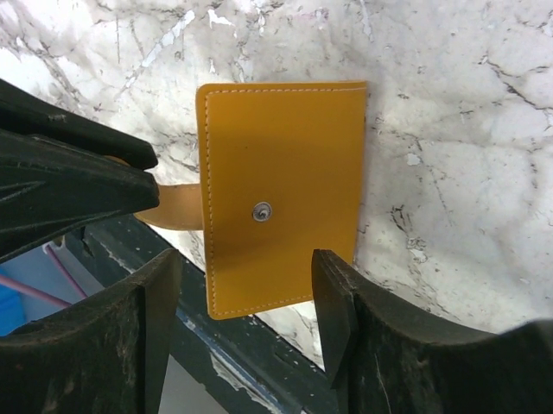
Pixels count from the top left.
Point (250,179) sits 15 cm from the camera.
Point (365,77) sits 17 cm from the camera.
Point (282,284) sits 18 cm from the camera.
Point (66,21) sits 29 cm from the camera.
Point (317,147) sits 16 cm from the camera.
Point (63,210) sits 12 cm from the camera.
